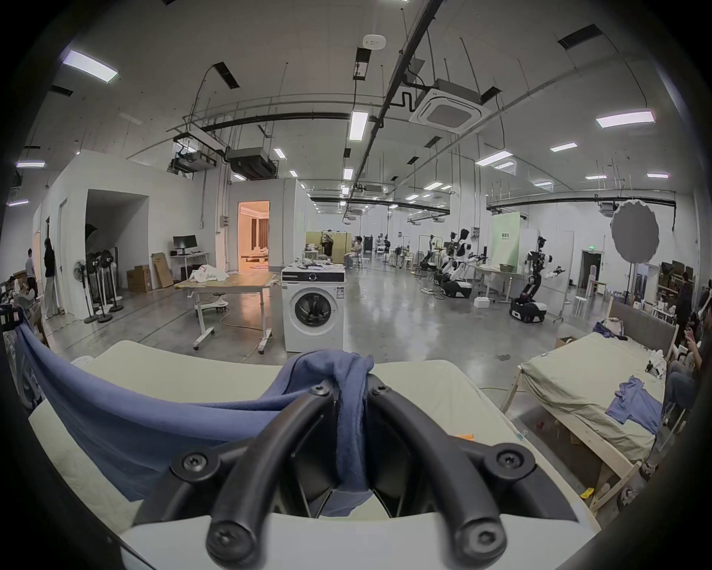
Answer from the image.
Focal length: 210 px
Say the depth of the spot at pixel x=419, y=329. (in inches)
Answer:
107.9 inches
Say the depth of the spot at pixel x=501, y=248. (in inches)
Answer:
171.6 inches
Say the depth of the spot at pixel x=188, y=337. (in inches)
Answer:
77.4 inches
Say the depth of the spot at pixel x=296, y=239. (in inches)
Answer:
264.2 inches
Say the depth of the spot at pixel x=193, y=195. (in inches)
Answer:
189.4 inches
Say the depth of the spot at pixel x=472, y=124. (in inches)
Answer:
95.0 inches
